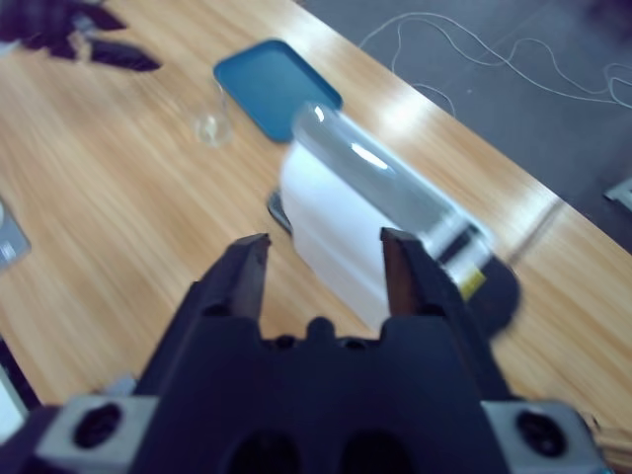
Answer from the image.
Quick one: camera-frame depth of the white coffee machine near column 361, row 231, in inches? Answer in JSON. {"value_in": 10}
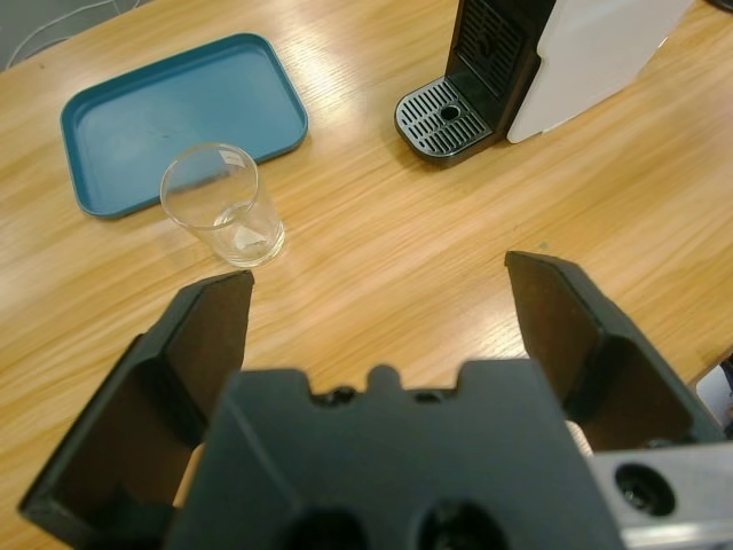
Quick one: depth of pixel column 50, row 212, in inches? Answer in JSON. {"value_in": 13}
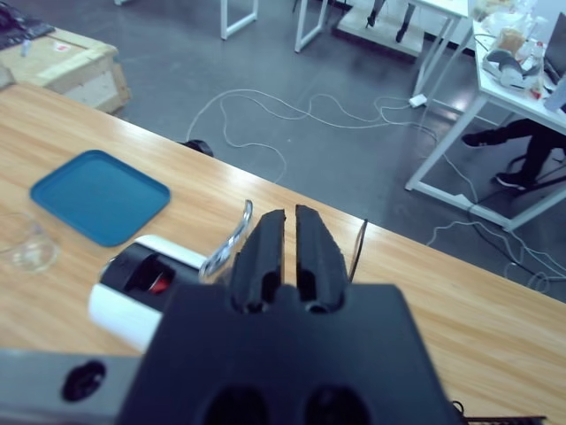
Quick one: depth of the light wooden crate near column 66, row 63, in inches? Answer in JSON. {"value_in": 39}
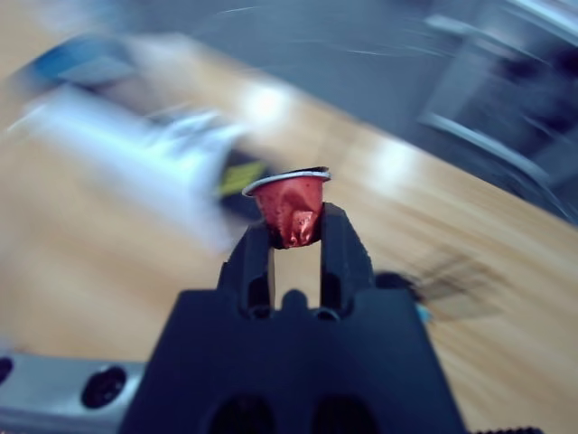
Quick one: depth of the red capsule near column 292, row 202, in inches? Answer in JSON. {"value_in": 4}
